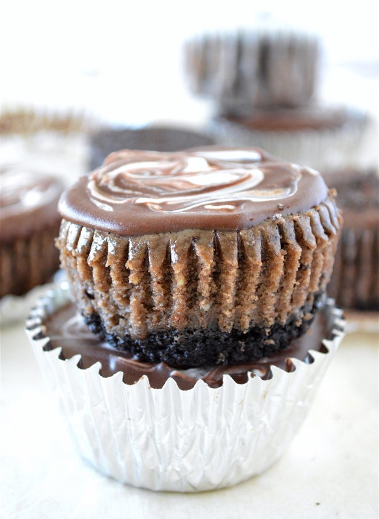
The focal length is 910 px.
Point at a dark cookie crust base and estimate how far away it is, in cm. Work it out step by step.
Position in the image: (209, 342)
Opposite edges: (94, 333), (305, 331)
Apparent span = √((305 − 94)² + (333 − 331)²) = 211 px
Physical span ≈ 4.7 cm
Distance = focal length × physical span / apparent span = 910 × 4.7 / 211 = 20.3 cm
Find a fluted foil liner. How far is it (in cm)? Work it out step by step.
Position in the image: (179, 416)
Opposite edges: (60, 406), (298, 425)
Apparent span = √((298 − 60)² + (425 − 406)²) = 239 px
Physical span ≈ 5.4 cm
Distance = focal length × physical span / apparent span = 910 × 5.4 / 239 = 20.6 cm
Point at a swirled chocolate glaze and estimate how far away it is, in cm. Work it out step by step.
Position in the image: (190, 190)
Opposite edges: (60, 199), (324, 183)
Apparent span = √((324 − 60)² + (199 − 183)²) = 264 px
Physical span ≈ 5.8 cm
Distance = focal length × physical span / apparent span = 910 × 5.8 / 264 = 20.0 cm
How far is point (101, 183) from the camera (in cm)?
20.5
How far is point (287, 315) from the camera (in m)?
0.203
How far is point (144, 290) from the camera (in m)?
0.193
